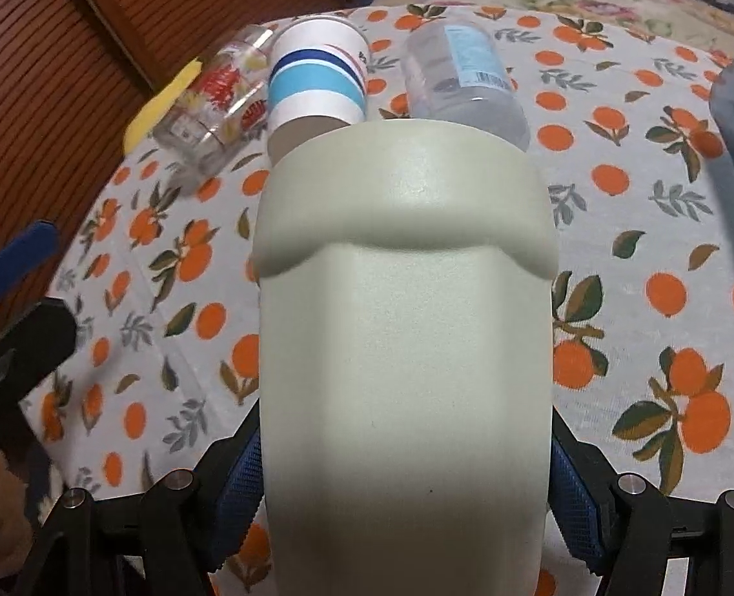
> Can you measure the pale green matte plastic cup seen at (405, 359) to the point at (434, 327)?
0.8 centimeters.
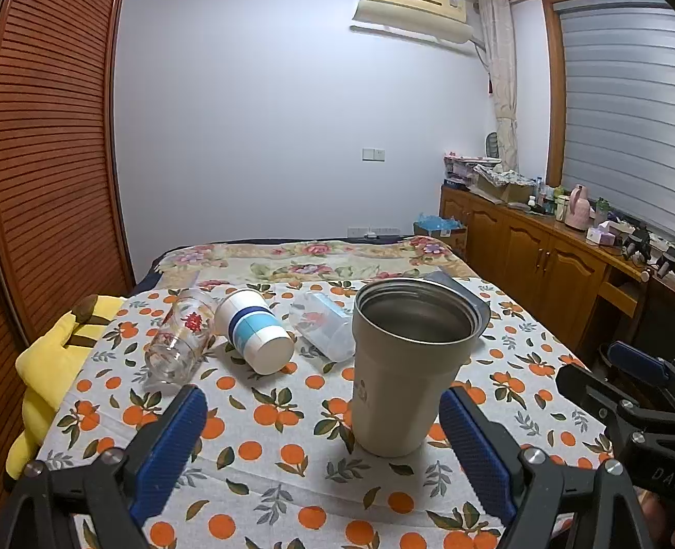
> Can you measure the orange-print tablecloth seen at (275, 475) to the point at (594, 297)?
148.5 centimeters.
